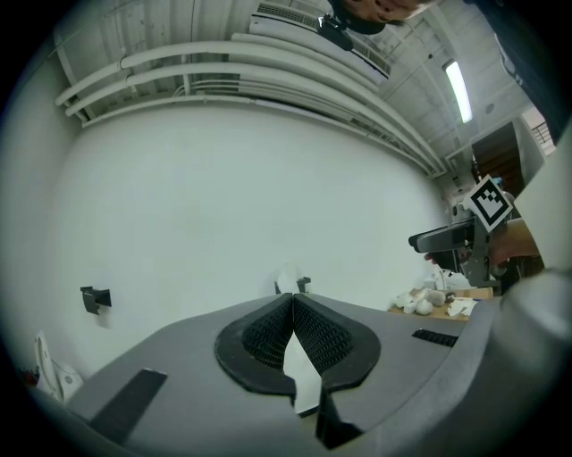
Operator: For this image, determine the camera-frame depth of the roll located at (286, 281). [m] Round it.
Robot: I'd estimate 0.62 meters.
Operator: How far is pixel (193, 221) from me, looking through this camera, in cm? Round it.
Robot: Maybe 62 centimeters.
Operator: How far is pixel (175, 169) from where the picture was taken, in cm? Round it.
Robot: Around 64 centimeters.
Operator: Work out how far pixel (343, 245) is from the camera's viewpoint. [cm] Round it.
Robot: 90 centimeters.
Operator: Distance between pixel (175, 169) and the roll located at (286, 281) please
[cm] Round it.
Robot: Approximately 91 centimeters.
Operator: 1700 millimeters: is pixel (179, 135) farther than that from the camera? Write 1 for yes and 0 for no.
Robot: 0
